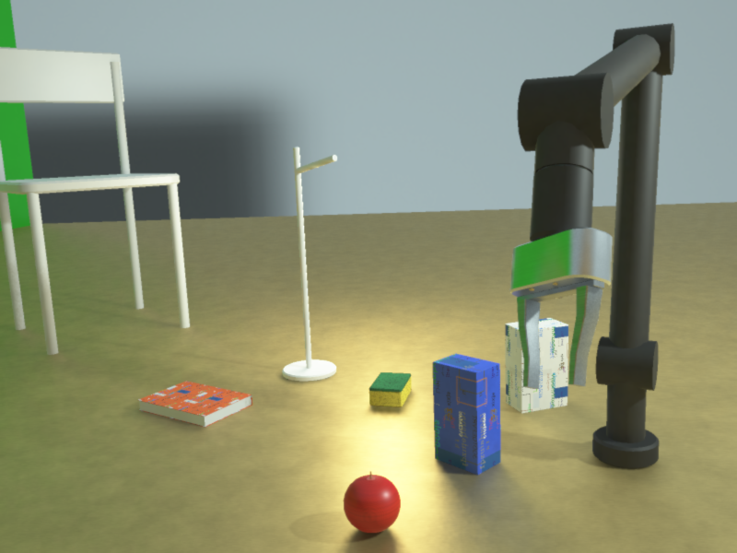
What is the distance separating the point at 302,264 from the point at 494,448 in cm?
65.0

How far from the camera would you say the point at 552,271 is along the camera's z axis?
0.658 meters

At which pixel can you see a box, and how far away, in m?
(549, 368), 1.327 m

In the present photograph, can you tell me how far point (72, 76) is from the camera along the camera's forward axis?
218.9cm

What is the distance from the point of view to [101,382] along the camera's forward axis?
1615 millimetres

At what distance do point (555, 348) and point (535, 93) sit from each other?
28.29 inches

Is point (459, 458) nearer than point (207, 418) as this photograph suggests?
Yes

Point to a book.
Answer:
(195, 403)

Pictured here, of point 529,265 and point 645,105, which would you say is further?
point 645,105

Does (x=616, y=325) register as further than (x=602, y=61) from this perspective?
Yes

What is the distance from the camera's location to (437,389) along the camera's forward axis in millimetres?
1119

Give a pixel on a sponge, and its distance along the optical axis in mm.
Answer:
[390, 389], 1380 mm

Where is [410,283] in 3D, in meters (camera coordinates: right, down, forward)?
(0.159, 0.026, 2.644)

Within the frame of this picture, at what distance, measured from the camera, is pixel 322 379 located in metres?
1.570

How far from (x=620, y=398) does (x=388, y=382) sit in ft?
1.588

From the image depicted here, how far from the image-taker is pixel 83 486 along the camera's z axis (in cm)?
110.4

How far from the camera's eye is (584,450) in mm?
1156

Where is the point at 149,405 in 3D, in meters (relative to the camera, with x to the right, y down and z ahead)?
(-0.443, 0.262, 1.408)

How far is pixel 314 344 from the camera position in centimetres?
186.3

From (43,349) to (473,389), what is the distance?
1.364 m
